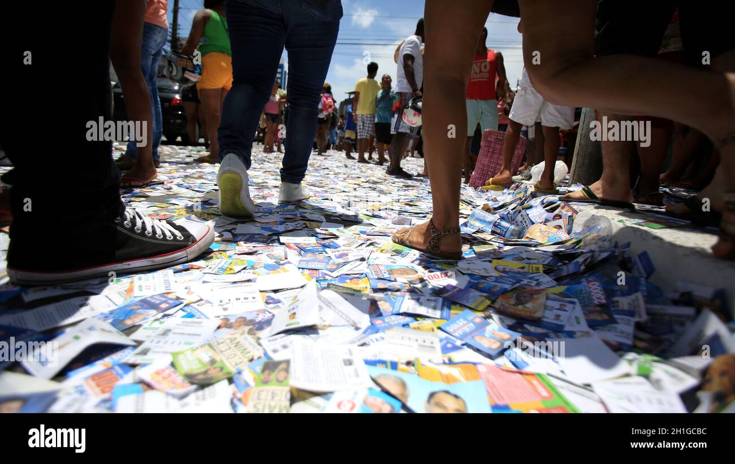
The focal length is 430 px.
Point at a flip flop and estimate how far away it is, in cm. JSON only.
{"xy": [598, 199], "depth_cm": 137.8}
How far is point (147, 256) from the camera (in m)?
0.851
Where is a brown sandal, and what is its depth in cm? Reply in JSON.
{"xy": [431, 243], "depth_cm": 103.8}
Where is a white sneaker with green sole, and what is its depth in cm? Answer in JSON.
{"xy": [234, 188], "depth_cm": 123.4}
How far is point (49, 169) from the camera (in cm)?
72.4
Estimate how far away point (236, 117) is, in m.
1.264
